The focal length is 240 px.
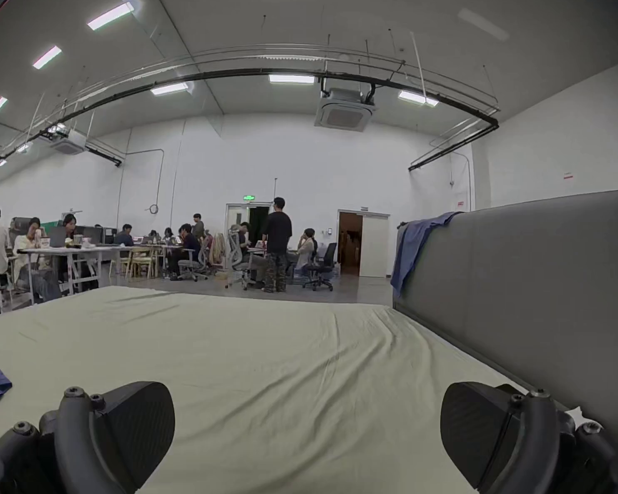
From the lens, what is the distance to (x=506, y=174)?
542.7 centimetres

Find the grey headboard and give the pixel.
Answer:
(556, 293)

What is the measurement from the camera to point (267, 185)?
7.292 metres

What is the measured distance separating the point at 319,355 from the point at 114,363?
61.2 centimetres

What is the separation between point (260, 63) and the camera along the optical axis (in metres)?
4.550

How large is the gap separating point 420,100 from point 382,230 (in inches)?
166.14

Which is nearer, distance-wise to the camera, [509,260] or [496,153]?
[509,260]

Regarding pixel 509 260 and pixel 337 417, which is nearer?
pixel 337 417

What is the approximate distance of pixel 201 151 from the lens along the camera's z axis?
280.78 inches

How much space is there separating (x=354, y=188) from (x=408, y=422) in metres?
7.542

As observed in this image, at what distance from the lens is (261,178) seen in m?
7.280

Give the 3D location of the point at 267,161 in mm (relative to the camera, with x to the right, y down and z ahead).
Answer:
(-1318, -2758, 7282)

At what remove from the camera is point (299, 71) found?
11.047 feet

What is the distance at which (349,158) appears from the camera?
7426 millimetres

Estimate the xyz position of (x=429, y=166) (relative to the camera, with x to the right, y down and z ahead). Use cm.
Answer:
(428.7, -295.1, 756.2)

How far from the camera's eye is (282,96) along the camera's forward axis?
6306mm

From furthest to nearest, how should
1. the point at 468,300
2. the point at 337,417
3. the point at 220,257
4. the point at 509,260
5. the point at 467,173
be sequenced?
1. the point at 467,173
2. the point at 220,257
3. the point at 468,300
4. the point at 509,260
5. the point at 337,417

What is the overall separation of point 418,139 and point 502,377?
8.947 m
